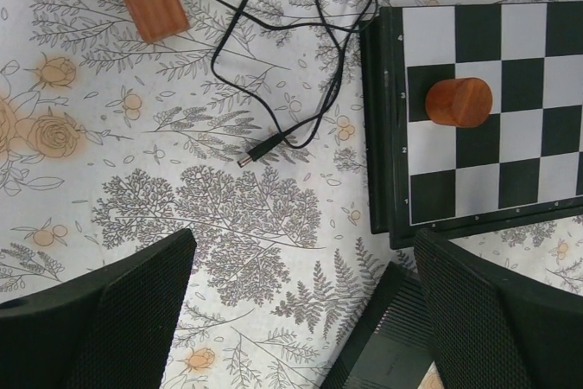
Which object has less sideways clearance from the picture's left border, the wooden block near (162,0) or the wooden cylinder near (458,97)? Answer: the wooden block
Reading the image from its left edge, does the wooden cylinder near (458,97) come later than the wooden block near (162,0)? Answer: yes
